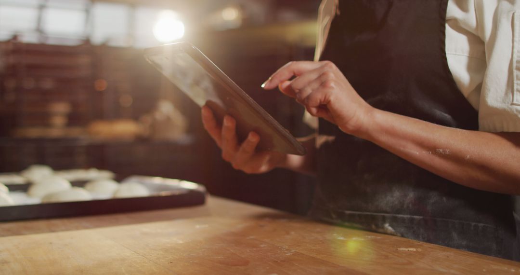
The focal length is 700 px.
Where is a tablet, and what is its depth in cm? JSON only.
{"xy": [221, 95], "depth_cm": 91.5}
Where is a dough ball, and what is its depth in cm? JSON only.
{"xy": [67, 196], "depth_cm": 109.5}
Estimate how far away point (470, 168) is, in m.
0.881
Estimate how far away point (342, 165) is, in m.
1.020
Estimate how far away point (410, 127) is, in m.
0.881
